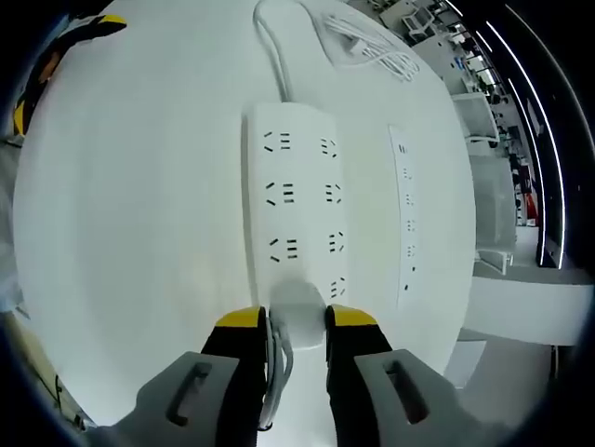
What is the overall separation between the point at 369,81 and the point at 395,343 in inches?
18.47

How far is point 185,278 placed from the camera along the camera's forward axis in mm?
146

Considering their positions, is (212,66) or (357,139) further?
(357,139)

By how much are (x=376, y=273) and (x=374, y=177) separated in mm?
129

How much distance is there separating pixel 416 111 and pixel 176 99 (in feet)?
1.413

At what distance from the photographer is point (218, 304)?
15.8 cm

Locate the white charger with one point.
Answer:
[297,305]

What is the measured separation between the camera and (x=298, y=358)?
0.643ft

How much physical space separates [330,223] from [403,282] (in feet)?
0.660

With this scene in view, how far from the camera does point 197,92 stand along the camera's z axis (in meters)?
0.145

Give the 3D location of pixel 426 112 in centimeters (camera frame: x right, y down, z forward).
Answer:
(31.3, -26.5, 34.1)

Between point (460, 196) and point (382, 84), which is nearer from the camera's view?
point (382, 84)

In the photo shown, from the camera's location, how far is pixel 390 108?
27.0 centimetres

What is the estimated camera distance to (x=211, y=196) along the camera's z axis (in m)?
0.158

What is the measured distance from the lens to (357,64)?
0.241 meters

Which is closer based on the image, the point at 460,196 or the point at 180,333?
the point at 180,333

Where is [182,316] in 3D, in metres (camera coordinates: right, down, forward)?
(-0.104, 0.086, 0.141)

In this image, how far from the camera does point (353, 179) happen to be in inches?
8.87
